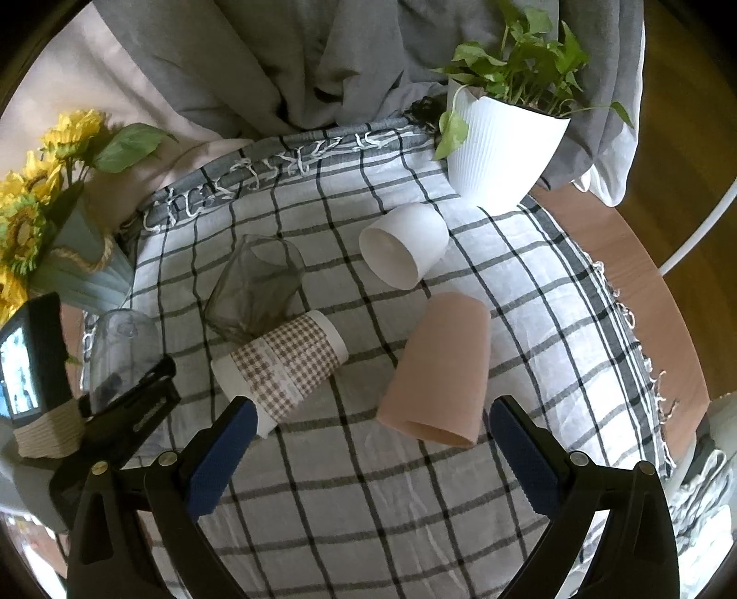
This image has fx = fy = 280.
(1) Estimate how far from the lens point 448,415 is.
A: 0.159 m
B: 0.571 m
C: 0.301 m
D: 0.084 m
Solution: A: 0.159 m
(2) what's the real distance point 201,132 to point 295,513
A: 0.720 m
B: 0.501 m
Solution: B: 0.501 m
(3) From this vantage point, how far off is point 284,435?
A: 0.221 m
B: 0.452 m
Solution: A: 0.221 m
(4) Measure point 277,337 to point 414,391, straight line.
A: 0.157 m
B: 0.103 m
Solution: B: 0.103 m
